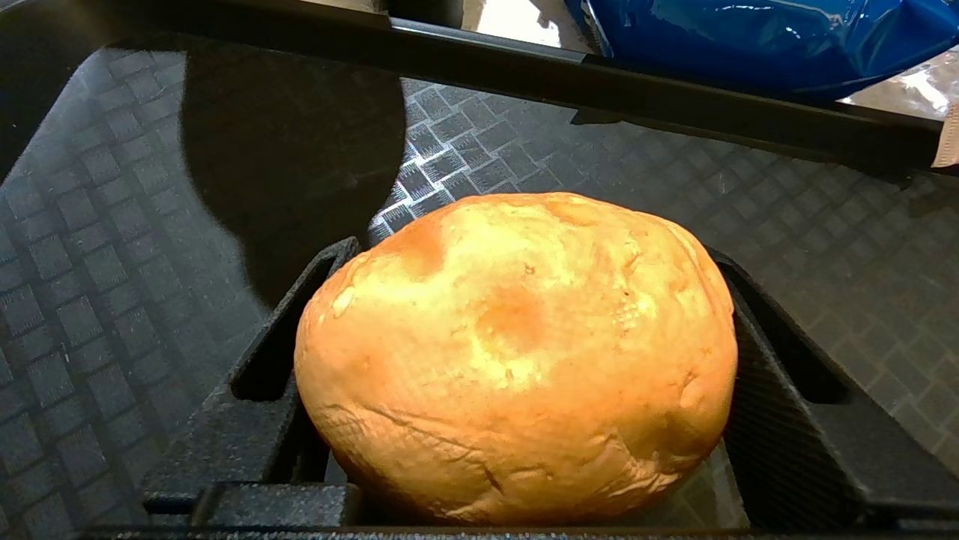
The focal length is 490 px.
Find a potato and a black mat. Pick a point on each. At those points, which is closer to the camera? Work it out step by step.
Potato: at (518, 352), depth ≈ 6.3 cm
Black mat: at (112, 262), depth ≈ 13.1 cm
Compare the depths: 6.3 < 13.1
Closer to the camera: potato
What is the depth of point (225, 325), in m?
0.127
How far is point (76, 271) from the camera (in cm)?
12.9
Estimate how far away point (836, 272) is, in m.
0.150
